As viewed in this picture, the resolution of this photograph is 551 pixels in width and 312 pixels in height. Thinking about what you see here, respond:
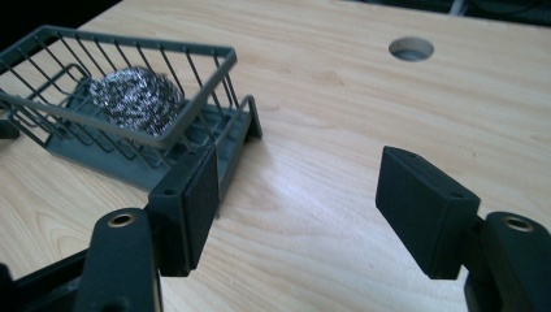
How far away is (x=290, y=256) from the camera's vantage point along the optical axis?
0.692 ft

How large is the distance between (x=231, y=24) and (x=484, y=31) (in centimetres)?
33.0

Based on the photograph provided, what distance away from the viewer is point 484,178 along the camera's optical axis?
0.224m

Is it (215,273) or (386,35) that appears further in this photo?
(386,35)

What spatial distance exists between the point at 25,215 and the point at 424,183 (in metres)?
0.353

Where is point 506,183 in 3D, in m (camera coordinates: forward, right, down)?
(0.219, 0.181, 0.021)

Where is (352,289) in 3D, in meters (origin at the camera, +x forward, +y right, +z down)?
(0.192, 0.054, 0.090)

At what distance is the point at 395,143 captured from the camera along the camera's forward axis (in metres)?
0.256

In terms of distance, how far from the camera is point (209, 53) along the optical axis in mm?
212

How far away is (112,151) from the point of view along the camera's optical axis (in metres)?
0.276

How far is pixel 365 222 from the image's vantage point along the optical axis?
0.217 m

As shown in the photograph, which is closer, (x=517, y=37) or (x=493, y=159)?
(x=493, y=159)

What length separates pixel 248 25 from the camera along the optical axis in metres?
0.418

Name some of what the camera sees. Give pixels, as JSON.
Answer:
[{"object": "grey wire basket", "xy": [130, 111]}]

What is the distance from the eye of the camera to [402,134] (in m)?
0.260

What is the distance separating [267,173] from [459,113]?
0.189 m

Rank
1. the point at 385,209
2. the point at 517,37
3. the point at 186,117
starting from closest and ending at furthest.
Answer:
the point at 385,209
the point at 186,117
the point at 517,37

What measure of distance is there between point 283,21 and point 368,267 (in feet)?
1.147
